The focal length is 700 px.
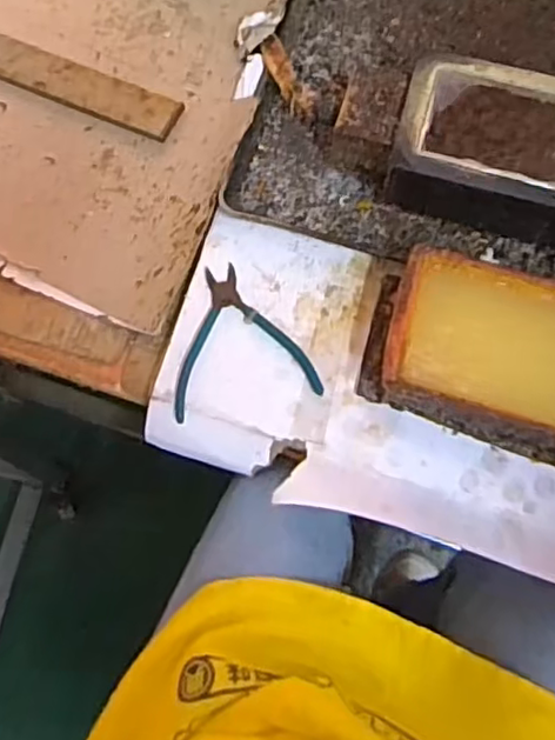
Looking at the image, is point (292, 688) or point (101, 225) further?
point (101, 225)

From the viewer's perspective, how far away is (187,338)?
0.642 meters

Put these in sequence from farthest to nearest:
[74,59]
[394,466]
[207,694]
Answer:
1. [74,59]
2. [394,466]
3. [207,694]

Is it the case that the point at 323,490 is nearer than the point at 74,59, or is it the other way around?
the point at 323,490

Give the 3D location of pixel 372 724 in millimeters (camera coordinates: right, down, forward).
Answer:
(70, 259, 596)

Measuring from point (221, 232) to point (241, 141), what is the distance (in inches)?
3.91

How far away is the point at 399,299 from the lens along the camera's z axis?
0.593m

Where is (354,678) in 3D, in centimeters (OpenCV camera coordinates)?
(5.8, 23.0, 60.2)

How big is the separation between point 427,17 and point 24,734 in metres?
1.277

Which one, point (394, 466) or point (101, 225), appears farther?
point (101, 225)

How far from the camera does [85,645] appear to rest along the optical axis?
132.9cm

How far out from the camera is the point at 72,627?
4.365 ft

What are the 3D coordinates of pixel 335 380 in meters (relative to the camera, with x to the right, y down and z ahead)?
(0.050, 0.004, 0.635)

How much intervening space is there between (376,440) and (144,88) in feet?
1.484

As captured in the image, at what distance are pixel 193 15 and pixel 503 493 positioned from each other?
0.608 metres

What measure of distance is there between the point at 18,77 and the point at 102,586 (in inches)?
36.90

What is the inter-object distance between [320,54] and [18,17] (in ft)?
1.224

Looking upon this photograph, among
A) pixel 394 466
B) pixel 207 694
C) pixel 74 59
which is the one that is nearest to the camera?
pixel 207 694

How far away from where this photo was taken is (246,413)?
0.628 metres

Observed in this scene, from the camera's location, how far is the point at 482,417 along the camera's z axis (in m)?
0.571

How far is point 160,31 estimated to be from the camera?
2.516ft

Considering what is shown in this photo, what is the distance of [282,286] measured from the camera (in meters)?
0.660

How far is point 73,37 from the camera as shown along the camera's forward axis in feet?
2.522
